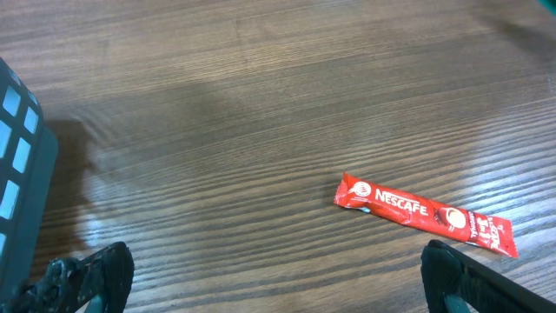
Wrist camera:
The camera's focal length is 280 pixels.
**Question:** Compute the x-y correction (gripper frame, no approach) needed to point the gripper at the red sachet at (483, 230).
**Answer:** right by 17.6 centimeters, then down by 9.0 centimeters

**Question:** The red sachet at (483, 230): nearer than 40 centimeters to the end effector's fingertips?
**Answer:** yes

